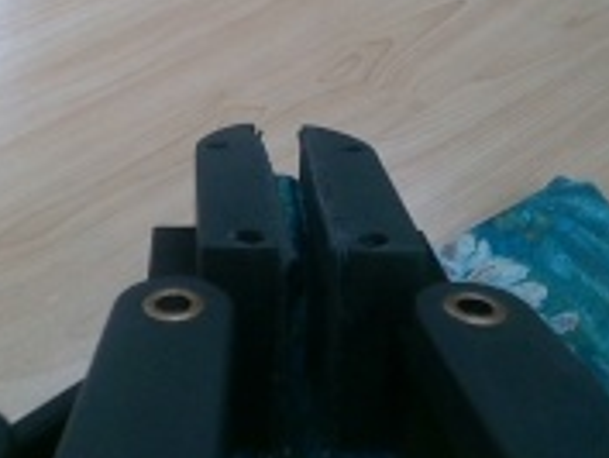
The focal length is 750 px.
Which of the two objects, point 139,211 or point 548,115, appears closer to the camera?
point 139,211

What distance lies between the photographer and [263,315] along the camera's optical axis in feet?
0.272

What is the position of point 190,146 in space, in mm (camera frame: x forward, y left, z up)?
(354, 55, 40)

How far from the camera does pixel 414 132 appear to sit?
38.8cm

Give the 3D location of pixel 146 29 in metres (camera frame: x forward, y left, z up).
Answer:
(0.398, 0.088, 0.111)

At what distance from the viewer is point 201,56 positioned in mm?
392

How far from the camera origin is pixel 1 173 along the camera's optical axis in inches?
12.69

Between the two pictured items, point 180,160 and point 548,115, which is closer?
point 180,160

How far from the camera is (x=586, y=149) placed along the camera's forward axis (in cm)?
40.4

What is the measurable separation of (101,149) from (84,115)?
0.024 metres

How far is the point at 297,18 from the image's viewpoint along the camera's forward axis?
0.427 metres

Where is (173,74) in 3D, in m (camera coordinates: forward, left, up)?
(0.381, 0.069, 0.081)

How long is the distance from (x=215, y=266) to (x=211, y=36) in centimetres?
34.2

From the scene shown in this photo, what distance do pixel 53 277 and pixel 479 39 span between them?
0.932 feet

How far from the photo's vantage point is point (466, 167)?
381mm

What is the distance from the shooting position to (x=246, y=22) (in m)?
0.416

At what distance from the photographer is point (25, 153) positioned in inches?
13.07

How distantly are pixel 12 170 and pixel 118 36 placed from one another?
4.23 inches

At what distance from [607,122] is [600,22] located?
0.093 m

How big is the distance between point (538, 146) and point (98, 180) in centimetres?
22.4
